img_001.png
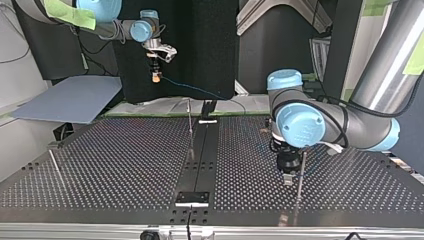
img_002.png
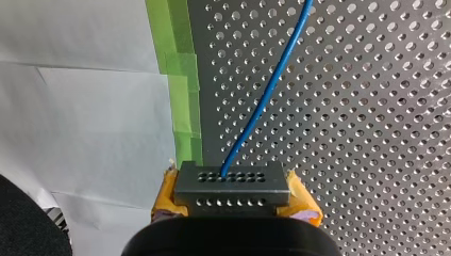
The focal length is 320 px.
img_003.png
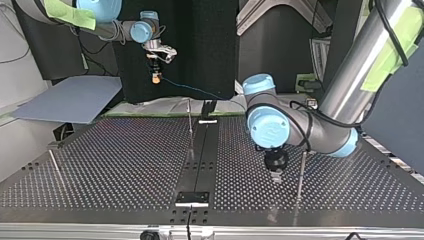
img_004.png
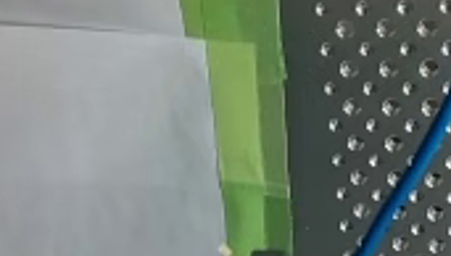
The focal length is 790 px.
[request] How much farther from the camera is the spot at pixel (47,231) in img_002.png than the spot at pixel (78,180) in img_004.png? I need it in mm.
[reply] 120 millimetres
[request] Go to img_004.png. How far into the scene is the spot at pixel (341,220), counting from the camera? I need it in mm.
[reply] about 428 millimetres
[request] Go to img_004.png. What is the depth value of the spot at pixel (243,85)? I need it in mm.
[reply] about 417 millimetres
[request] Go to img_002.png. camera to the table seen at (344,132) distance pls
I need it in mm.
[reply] about 389 millimetres
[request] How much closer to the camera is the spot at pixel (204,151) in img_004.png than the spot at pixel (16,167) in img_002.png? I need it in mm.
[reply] 138 millimetres
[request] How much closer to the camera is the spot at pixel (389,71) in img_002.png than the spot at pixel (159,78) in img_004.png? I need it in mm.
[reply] 90 millimetres
